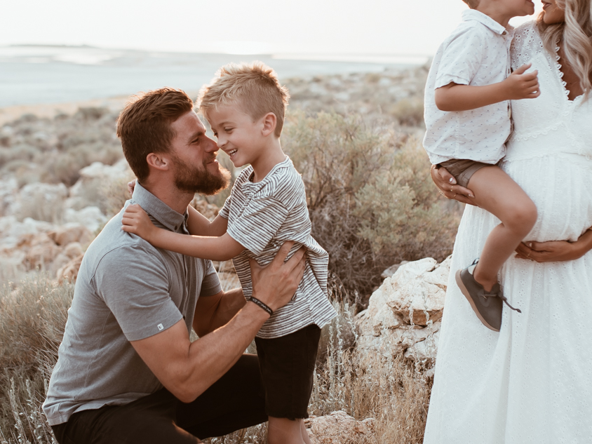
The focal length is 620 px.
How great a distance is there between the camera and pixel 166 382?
92.3 inches

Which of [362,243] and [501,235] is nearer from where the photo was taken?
[501,235]

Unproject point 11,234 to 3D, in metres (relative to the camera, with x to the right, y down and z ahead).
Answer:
(-4.72, 0.21, 10.13)

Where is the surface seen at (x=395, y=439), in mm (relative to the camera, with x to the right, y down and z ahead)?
(508, 1116, 3207)

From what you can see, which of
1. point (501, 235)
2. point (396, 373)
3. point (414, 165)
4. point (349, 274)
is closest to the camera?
point (501, 235)

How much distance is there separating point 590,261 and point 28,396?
10.5 feet

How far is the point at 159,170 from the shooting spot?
2519 millimetres

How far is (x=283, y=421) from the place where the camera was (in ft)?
8.22

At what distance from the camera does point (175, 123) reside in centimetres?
247

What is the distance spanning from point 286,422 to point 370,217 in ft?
10.6

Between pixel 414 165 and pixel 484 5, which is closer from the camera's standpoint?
pixel 484 5

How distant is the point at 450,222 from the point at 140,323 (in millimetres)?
4163

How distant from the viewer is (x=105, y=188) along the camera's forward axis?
26.4ft

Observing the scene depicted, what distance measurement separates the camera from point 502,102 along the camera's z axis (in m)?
2.28

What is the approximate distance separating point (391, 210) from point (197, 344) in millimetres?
3277

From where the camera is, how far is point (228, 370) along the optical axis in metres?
2.53

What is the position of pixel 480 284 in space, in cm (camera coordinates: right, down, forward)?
(69, 23, 231)

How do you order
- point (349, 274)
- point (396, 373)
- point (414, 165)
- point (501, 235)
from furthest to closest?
point (414, 165)
point (349, 274)
point (396, 373)
point (501, 235)

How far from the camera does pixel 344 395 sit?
3.71 meters

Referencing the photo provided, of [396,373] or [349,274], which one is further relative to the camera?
[349,274]

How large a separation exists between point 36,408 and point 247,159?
87.5 inches

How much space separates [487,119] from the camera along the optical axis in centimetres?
229

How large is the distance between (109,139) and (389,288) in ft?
54.1
